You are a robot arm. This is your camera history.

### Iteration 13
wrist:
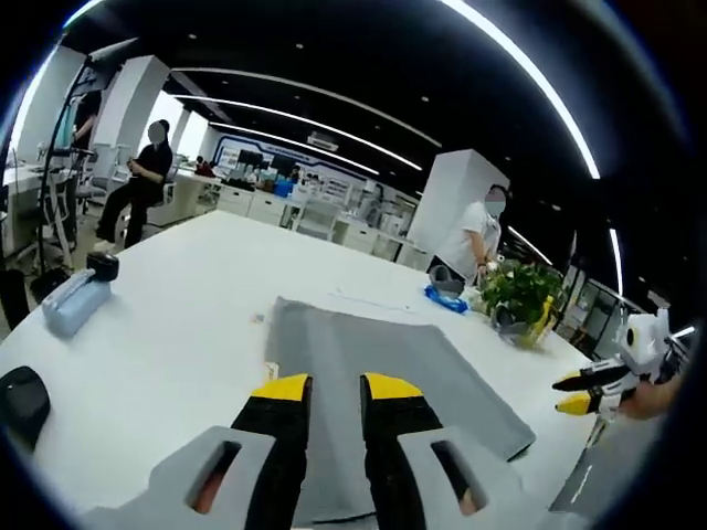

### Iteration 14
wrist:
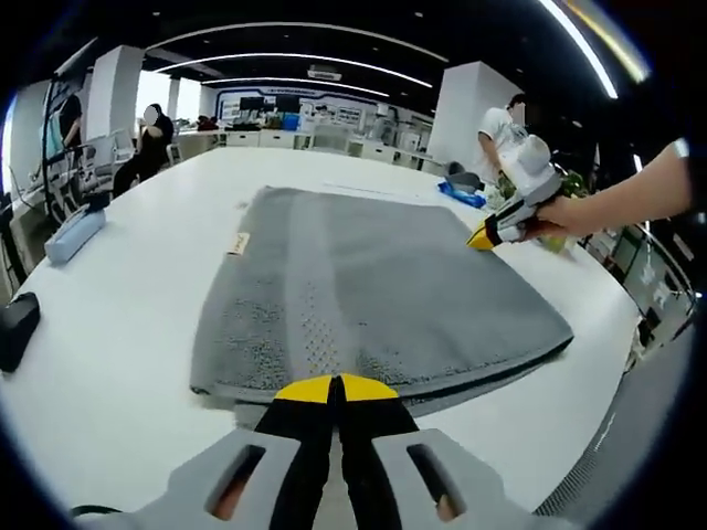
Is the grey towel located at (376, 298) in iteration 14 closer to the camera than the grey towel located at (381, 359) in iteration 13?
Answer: yep
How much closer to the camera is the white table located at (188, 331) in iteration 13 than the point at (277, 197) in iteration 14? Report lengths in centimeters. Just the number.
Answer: 11.0
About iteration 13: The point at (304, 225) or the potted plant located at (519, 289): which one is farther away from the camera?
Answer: point at (304, 225)
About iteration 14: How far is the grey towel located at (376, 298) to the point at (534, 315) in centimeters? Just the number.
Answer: 19.9
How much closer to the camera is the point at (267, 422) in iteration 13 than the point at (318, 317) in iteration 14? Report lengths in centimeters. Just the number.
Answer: 9.1
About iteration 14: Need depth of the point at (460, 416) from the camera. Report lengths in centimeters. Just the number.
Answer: 11.5
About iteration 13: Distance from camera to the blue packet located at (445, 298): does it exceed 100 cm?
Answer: nope
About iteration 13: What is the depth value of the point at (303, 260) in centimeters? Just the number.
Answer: 70.6
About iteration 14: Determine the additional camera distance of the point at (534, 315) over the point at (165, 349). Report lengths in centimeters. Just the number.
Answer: 8.9
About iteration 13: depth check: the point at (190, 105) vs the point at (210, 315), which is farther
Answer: point at (190, 105)
